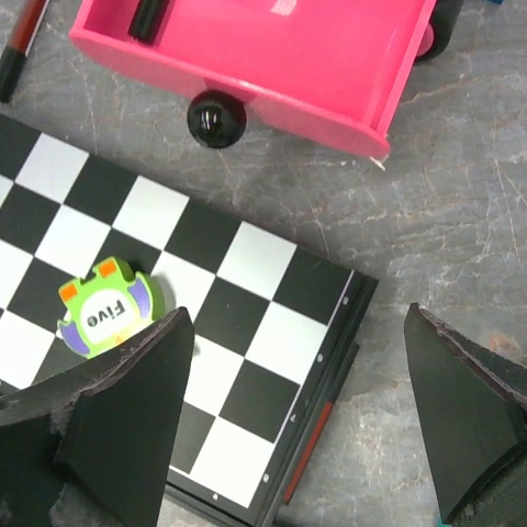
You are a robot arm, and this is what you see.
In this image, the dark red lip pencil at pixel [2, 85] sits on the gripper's left.
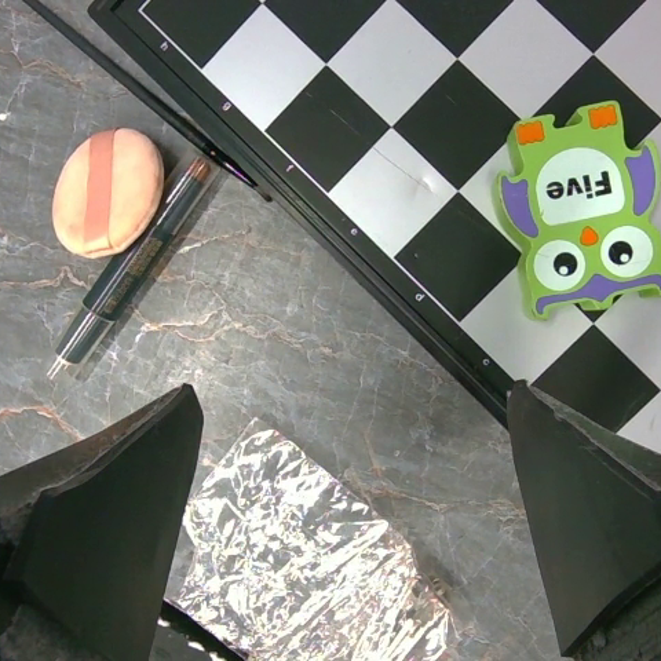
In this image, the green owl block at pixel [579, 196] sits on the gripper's right.
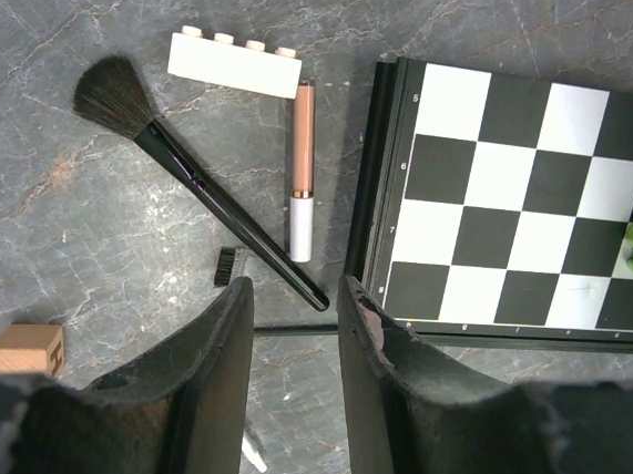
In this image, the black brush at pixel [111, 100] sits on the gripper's left.
